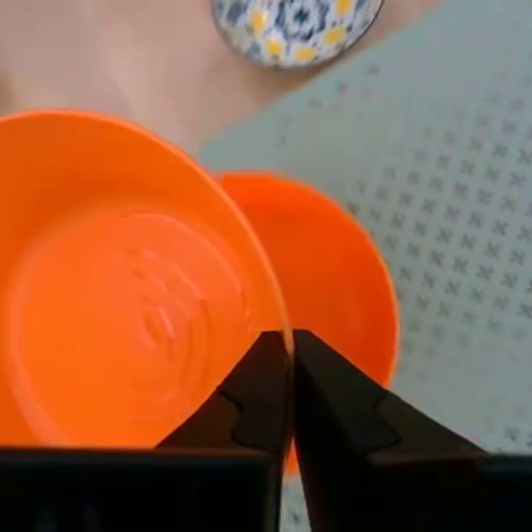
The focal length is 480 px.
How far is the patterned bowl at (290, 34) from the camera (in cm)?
34.8
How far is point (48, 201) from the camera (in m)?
0.140
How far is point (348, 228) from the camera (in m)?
0.191
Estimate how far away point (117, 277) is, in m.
0.143
